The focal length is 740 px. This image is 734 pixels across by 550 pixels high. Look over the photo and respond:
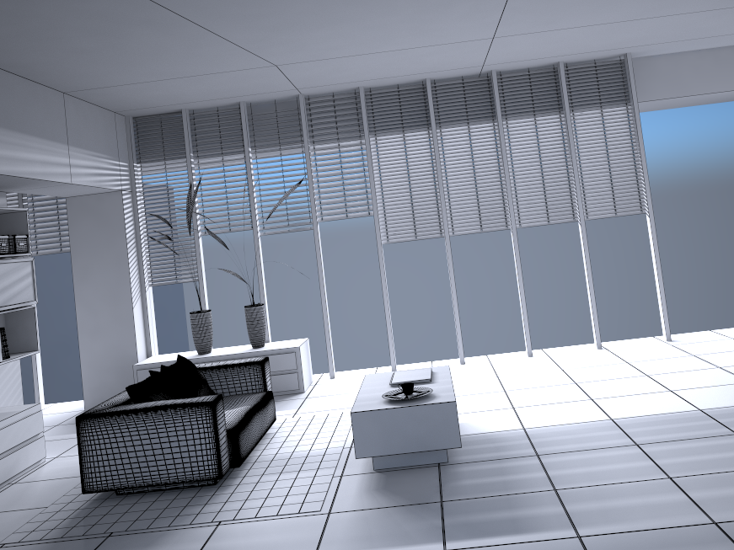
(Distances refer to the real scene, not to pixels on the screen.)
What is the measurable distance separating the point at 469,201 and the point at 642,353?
2299 mm

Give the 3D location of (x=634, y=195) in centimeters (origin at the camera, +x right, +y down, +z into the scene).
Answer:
(285, -84, 779)

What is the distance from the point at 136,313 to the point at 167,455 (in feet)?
11.4

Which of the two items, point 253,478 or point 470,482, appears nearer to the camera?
point 470,482

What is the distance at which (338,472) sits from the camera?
15.9 feet

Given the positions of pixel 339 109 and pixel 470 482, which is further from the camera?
pixel 339 109

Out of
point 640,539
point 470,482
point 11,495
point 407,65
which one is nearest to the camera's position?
point 640,539

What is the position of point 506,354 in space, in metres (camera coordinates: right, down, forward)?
(1.51, 0.85, 8.19)

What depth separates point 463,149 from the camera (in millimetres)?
7918

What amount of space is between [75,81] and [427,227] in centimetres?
375

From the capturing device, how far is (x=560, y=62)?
765 cm

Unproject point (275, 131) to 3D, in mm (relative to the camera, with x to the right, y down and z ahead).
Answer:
(-1024, -1608, 8252)

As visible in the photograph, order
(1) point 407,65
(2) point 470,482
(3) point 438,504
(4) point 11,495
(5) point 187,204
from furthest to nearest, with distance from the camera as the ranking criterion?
(5) point 187,204 > (1) point 407,65 > (4) point 11,495 > (2) point 470,482 > (3) point 438,504

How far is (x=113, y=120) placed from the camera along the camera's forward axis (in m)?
7.72

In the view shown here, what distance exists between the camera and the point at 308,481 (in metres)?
4.74

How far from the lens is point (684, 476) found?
13.2 ft

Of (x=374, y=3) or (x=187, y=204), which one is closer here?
(x=374, y=3)

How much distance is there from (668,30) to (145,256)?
231 inches

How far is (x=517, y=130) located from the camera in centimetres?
784

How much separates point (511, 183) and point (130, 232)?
4.09 metres

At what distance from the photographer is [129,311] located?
7.88 meters

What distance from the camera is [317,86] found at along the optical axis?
24.9ft

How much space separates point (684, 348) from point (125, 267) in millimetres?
5691
